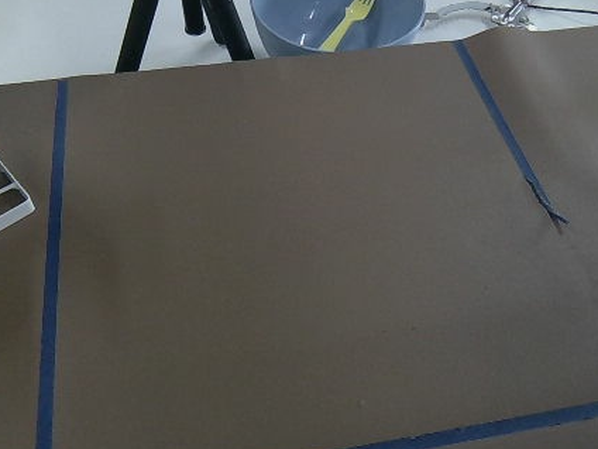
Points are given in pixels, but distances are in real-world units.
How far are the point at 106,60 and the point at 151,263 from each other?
399 mm

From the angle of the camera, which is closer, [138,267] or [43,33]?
[138,267]

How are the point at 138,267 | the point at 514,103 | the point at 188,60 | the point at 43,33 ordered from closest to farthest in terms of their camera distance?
the point at 138,267 < the point at 514,103 < the point at 188,60 < the point at 43,33

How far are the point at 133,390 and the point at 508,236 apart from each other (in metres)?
0.310

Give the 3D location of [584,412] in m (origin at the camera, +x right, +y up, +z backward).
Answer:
(0.192, -0.127, -0.440)

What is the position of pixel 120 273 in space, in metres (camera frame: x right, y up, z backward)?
(-0.135, -0.037, -0.497)

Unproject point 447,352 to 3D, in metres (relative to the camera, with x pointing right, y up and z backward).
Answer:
(0.105, -0.091, -0.465)

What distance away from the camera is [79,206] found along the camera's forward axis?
0.534m

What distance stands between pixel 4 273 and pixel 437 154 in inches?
14.51

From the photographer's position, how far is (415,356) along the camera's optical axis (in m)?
0.462

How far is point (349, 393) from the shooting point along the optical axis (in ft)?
1.458

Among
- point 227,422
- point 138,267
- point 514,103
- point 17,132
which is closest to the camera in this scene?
point 227,422

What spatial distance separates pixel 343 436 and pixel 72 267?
238mm

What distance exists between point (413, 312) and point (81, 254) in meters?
0.257

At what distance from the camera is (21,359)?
453 mm

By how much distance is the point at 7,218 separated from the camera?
1.698 ft

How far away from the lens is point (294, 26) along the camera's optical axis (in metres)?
0.785

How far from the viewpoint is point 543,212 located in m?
0.544

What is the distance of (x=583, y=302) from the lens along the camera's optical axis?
493 millimetres

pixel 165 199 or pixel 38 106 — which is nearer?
pixel 165 199

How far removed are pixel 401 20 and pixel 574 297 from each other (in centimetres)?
40.5

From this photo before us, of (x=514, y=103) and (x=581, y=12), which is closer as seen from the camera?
(x=514, y=103)

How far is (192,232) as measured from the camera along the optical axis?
1.715ft
